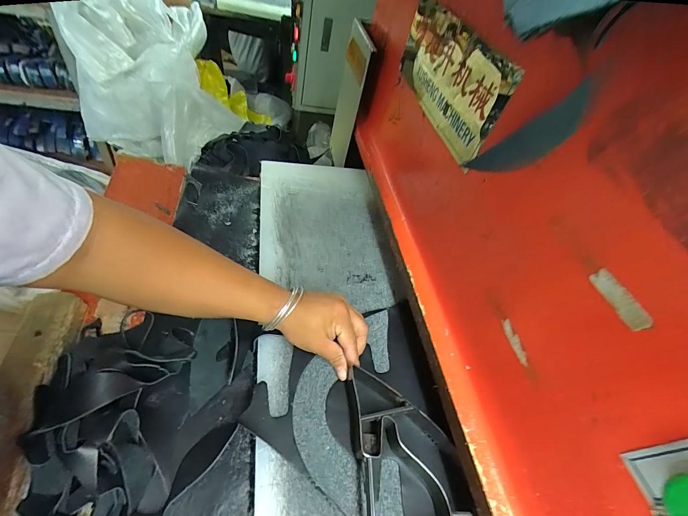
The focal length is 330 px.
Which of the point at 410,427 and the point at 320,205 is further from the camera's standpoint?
the point at 320,205

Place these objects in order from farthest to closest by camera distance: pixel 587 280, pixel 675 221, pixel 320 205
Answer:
pixel 320 205 > pixel 587 280 > pixel 675 221

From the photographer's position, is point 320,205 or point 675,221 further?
point 320,205

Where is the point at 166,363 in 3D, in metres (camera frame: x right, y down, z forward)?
(-0.195, 0.116, 0.357)

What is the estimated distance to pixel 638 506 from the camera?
0.637 ft

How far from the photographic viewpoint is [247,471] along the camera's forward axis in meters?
0.345

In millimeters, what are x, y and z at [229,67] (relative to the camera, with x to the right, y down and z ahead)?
(-694, -1157, 1977)

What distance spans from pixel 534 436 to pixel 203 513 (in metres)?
0.316

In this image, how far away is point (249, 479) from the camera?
0.342 m

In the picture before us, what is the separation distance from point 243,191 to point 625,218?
549 mm

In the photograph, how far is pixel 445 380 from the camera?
1.150ft

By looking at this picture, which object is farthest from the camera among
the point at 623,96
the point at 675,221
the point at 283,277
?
the point at 283,277

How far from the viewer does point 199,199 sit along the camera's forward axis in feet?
1.820

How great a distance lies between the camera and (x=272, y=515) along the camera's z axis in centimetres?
29.9

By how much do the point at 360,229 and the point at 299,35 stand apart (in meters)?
0.707

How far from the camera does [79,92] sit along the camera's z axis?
3.097 ft

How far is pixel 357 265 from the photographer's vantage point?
516 mm

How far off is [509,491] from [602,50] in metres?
0.337

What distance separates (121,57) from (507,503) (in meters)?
1.183

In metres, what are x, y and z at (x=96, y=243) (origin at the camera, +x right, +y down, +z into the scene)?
(-0.227, -0.014, 0.298)

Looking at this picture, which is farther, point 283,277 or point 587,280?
point 283,277

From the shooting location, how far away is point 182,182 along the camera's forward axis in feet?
1.819

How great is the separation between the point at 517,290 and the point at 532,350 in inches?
2.03
